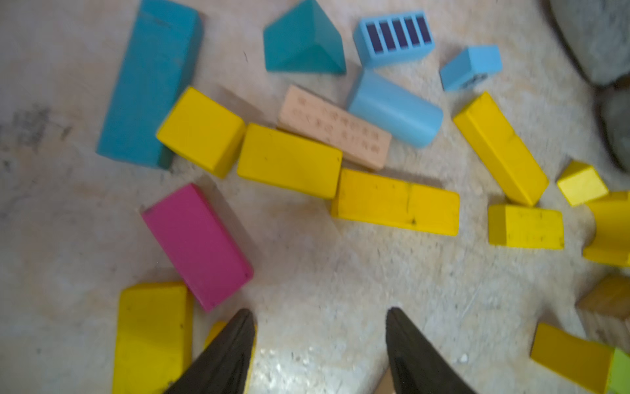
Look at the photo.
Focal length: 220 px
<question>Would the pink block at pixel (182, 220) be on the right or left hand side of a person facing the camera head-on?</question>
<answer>right</answer>
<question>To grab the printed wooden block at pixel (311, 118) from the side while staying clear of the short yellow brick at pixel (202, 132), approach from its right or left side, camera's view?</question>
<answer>right</answer>
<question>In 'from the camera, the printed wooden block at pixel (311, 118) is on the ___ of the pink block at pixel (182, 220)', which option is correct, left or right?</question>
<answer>right</answer>
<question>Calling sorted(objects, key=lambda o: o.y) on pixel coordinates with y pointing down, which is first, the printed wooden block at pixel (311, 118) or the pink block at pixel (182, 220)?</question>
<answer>the printed wooden block</answer>
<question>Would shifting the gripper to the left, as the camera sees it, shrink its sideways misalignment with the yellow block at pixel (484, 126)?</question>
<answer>no</answer>
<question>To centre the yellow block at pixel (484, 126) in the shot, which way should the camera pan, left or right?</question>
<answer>right</answer>
